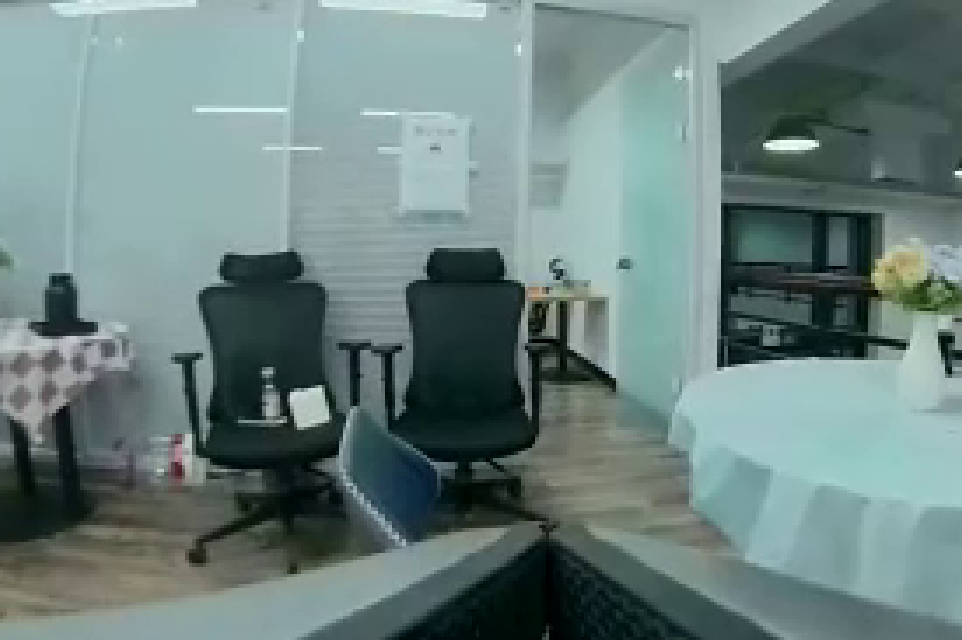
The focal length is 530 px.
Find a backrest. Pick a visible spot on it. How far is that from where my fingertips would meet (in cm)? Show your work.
Where the fingertips would meet: pixel (521, 506), depth ≈ 10.7 cm
Backrest: pixel (463, 309), depth ≈ 223.2 cm
Forward = object depth - fingertip depth = 223.2 - 10.7 = 212.5 cm
Right of the fingertips ≈ -38.2 cm
Down from the fingertips ≈ 16.7 cm
Straight-line distance = sqrt(forward^2 + right^2 + down^2) = sqrt(212.5^2 + (-38.2)^2 + 16.7^2) = 216.6 cm
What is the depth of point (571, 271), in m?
4.993
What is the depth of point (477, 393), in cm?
212.2
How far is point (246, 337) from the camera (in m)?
1.920
